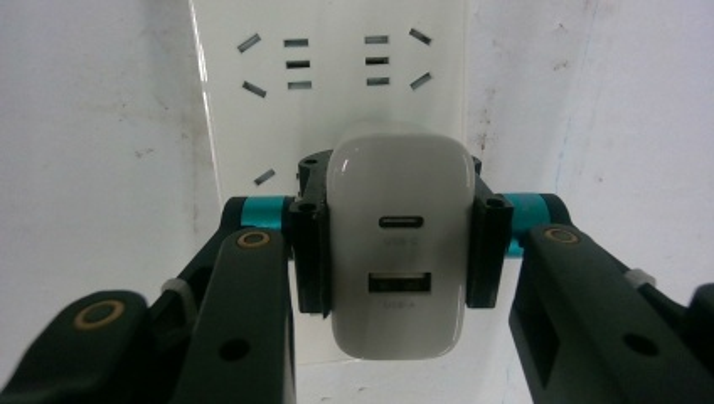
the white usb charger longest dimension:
5.2 centimeters.
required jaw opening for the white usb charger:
2.9 centimeters.
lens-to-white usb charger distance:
7.9 centimeters.
